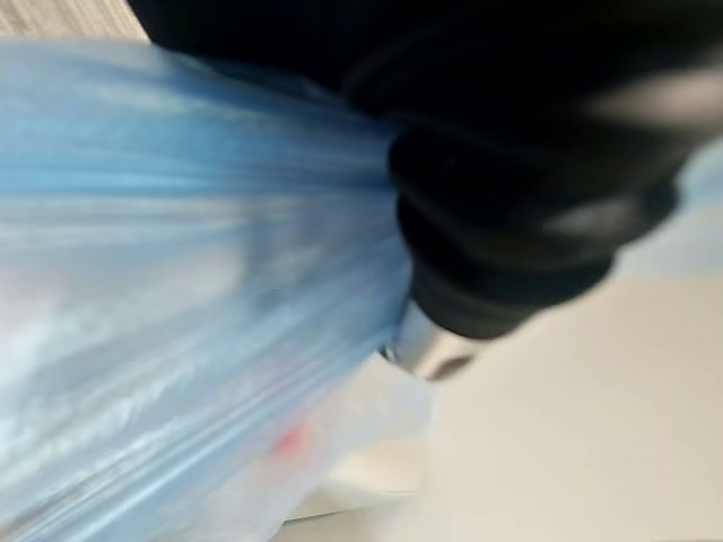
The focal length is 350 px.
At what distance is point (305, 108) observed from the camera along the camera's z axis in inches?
2.48

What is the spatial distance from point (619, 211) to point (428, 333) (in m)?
0.055

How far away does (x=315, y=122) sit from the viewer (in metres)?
0.072

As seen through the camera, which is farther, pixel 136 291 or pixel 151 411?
pixel 136 291

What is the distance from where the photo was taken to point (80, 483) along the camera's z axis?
0.073 metres

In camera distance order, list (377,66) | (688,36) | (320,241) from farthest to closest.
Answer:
1. (320,241)
2. (377,66)
3. (688,36)

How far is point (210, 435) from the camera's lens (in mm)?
132

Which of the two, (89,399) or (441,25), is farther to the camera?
(89,399)

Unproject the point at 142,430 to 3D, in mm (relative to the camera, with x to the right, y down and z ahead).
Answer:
(-52, 32, 82)

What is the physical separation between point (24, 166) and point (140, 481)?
0.073 m

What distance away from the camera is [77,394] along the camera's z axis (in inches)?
3.60

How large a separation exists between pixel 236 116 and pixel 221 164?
14 millimetres

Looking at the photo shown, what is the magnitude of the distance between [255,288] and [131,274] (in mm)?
35

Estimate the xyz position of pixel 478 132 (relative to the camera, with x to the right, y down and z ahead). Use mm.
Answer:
(22, -32, 72)

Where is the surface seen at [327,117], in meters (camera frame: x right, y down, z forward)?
(-0.009, -0.036, 0.073)

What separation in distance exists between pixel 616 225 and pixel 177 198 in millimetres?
94

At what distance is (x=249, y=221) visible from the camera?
8.8 cm

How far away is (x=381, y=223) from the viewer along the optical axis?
0.354 ft

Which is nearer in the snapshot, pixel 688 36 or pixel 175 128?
pixel 688 36

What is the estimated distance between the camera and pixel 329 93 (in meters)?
0.067

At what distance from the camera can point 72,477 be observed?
0.071 m

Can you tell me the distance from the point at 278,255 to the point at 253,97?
41mm

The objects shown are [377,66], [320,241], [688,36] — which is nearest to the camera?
[688,36]
